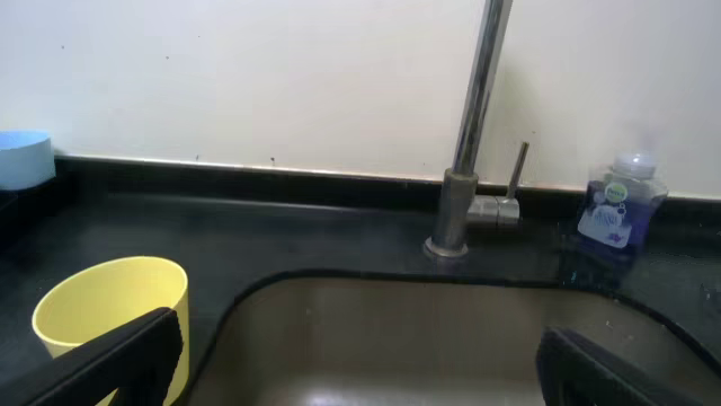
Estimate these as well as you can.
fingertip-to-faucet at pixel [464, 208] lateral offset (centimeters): 11 to the right
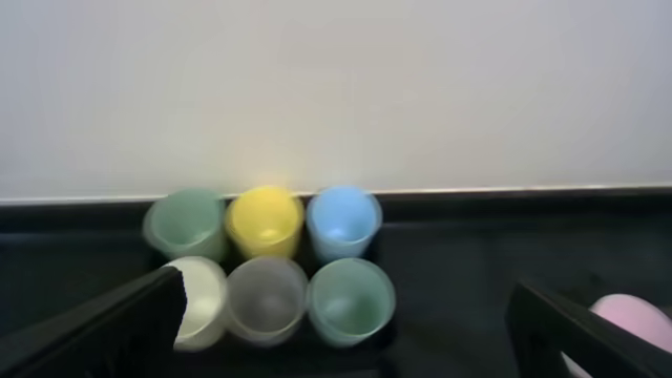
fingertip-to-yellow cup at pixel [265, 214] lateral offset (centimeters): 9 to the left
